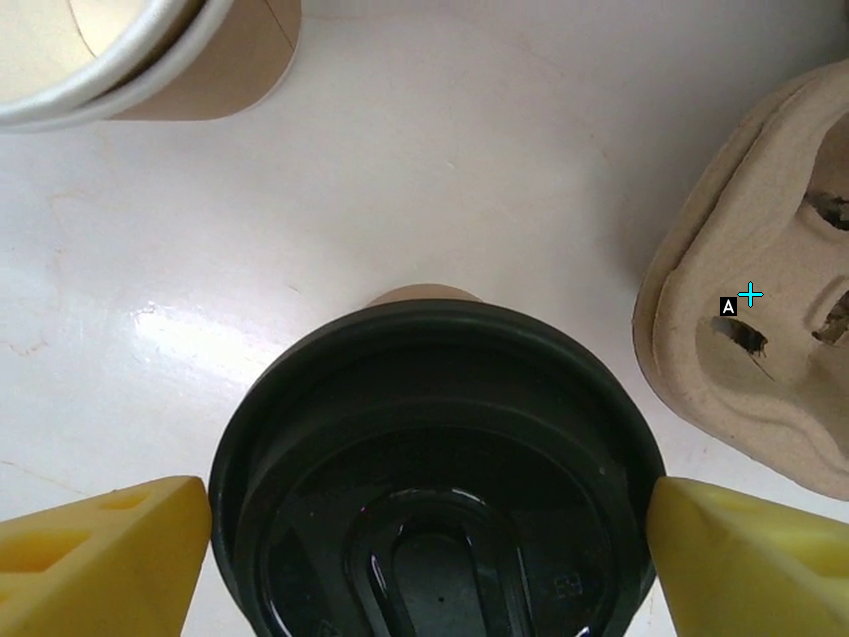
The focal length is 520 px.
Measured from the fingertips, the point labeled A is 139 millimetres away.
